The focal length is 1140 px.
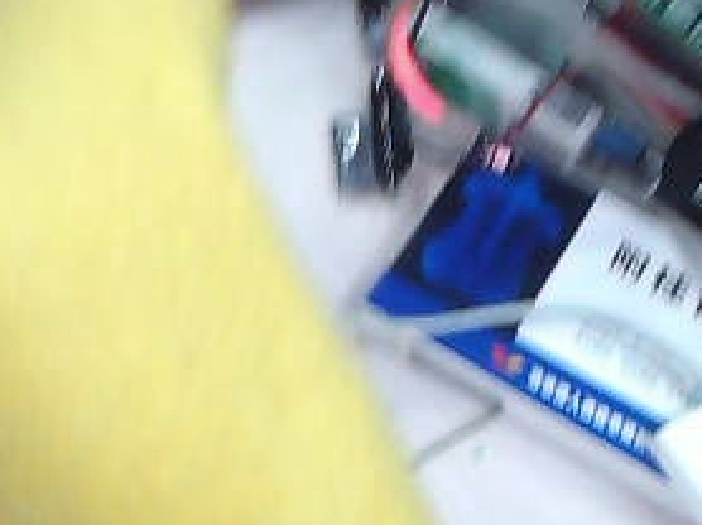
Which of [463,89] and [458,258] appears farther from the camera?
[463,89]

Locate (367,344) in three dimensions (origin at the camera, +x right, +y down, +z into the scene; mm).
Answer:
(6, 31, 433)

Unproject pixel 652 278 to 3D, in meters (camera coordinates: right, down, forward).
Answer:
(0.114, 0.006, 0.433)

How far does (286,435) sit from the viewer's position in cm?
12.9

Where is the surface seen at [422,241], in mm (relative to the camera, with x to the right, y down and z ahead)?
(27, -8, 431)

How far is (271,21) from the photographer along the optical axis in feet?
1.655

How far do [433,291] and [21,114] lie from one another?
0.308 metres

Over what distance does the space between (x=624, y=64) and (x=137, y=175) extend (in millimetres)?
364

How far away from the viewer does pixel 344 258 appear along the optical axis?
0.449 metres

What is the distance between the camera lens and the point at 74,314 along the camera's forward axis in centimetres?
11.7

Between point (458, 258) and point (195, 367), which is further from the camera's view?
point (458, 258)

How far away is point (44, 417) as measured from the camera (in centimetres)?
11.6

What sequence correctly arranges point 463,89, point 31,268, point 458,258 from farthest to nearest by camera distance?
point 463,89
point 458,258
point 31,268

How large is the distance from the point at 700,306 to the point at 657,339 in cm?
2.4

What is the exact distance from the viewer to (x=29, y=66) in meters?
0.124

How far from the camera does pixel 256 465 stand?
12.6cm

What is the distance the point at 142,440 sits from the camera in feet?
0.391

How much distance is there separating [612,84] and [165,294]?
367 millimetres

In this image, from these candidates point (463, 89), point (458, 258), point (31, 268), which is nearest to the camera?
point (31, 268)

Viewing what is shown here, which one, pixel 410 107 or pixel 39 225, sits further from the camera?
pixel 410 107

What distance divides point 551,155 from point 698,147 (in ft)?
0.191

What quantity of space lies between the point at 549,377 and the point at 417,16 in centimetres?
16.4

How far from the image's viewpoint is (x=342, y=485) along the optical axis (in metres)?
0.133
